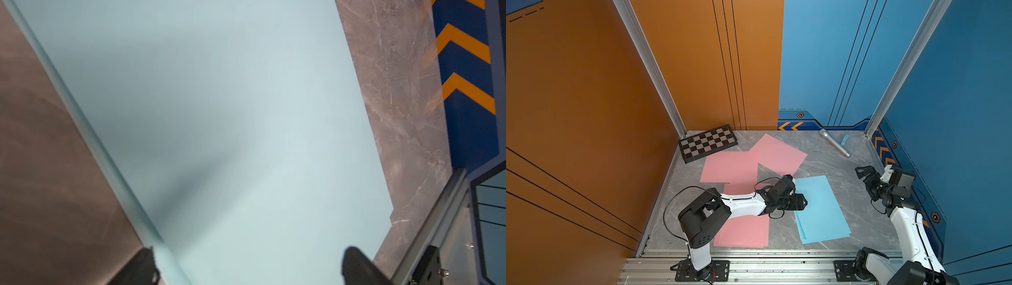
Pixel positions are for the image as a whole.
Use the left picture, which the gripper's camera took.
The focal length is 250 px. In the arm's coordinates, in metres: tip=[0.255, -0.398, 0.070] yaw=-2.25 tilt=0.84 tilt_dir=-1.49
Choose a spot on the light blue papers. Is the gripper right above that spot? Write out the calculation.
Light blue papers: at (196, 76)
Where the gripper would land: (193, 225)
Error right in the picture ≈ 0.000 m
Error up in the picture ≈ 0.077 m
Picture right, in the arm's axes = (cos(yaw), sin(yaw)) = (cos(-2.25), sin(-2.25)) = (-0.628, -0.778)
Picture up, in the arm's axes = (-sin(yaw), cos(yaw)) = (0.778, -0.628)
Move = error right · picture right + error up · picture up = 0.000 · (-0.628, -0.778) + 0.077 · (0.778, -0.628) = (0.060, -0.048) m
Goal = tip + move = (0.255, -0.398) + (0.060, -0.048) = (0.315, -0.446) m
Length of the move = √(0.060² + (-0.048)²) = 0.077 m
Lined up (within 0.02 m)? 0.077 ≥ 0.02, so no
